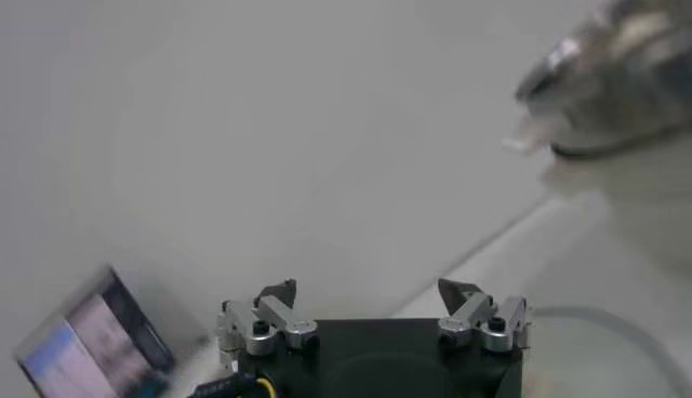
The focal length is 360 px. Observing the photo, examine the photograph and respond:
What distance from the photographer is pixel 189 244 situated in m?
0.753

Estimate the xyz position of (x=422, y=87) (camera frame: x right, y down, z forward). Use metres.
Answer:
(0.129, -0.204, 0.628)

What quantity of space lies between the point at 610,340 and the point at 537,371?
7.4 centimetres

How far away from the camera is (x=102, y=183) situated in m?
0.746

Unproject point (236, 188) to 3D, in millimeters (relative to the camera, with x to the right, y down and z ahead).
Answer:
(-228, -27, 714)

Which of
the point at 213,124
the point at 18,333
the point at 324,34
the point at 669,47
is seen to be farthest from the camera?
the point at 18,333

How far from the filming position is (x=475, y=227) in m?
0.669

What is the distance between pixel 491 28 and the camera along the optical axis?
594 mm

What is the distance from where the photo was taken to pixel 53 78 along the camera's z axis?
2.307 feet

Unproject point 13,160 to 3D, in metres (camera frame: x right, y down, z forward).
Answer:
(-0.721, -0.090, 0.755)

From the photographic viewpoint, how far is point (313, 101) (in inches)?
25.86

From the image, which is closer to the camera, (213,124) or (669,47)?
(669,47)

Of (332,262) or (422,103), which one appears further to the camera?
(332,262)

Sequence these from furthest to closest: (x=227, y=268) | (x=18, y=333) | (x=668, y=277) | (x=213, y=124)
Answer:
(x=18, y=333) > (x=227, y=268) > (x=213, y=124) > (x=668, y=277)

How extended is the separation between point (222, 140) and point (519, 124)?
0.544m

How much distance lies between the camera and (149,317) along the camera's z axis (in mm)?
802

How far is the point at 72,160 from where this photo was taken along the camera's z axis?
74.2cm

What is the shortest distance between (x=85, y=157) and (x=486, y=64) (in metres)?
0.810

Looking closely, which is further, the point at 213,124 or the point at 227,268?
the point at 227,268

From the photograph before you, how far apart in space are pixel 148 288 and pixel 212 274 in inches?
6.32

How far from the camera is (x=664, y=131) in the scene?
24.4 centimetres

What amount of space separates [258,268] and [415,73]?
492 mm

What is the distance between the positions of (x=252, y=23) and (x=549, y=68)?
0.495 meters
